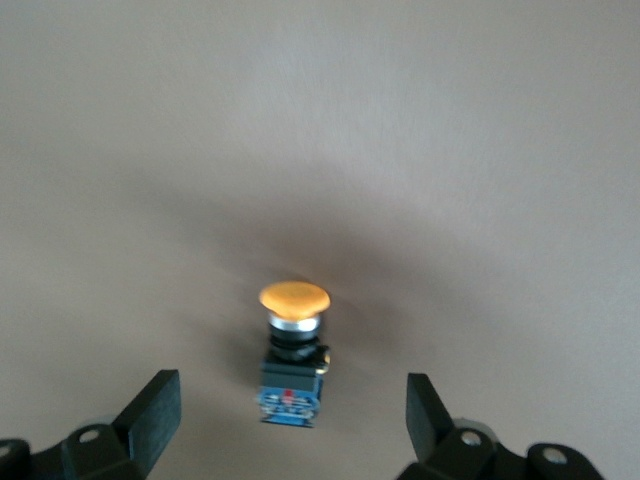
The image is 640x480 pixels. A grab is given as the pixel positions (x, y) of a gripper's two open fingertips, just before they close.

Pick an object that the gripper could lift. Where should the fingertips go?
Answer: [[252, 345], [347, 353]]

